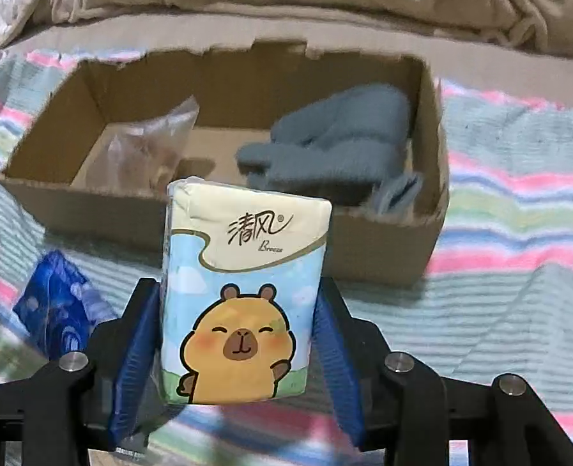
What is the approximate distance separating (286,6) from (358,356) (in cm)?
46.7

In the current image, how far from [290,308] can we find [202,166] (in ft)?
0.612

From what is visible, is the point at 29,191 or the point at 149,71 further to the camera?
the point at 149,71

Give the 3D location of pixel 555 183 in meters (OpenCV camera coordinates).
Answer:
(0.202, -0.029, 0.242)

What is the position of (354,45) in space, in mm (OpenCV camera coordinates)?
(80, -201, 391)

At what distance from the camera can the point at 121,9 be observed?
1.618ft

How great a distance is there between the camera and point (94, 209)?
0.192 m

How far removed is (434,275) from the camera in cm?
20.7

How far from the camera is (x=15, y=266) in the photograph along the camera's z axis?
0.240m

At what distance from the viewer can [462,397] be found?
0.075 metres

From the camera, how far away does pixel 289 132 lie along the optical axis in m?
0.260

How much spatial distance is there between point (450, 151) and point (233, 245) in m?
0.213

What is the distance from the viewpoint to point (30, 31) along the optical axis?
530 millimetres

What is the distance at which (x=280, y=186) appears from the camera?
0.206m

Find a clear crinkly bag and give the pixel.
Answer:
(139, 149)

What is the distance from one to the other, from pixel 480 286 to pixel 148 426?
0.199 meters

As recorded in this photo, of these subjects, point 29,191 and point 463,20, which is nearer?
point 29,191

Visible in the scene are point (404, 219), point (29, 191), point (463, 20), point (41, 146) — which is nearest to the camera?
point (404, 219)
